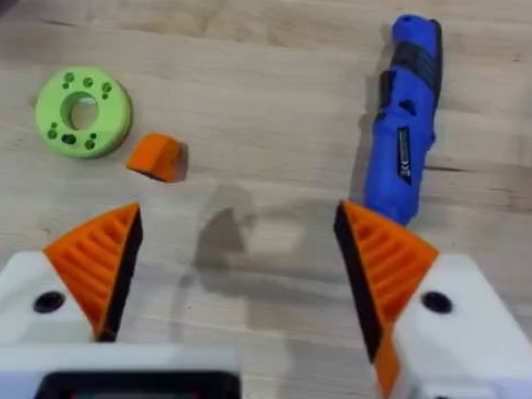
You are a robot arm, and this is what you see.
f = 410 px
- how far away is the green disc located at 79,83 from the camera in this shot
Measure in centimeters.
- about 39.1 centimeters
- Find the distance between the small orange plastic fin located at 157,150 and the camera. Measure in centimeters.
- about 33.2 centimeters
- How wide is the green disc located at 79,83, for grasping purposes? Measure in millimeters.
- about 91 millimeters
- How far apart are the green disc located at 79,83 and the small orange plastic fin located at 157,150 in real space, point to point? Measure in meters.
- about 0.126 meters
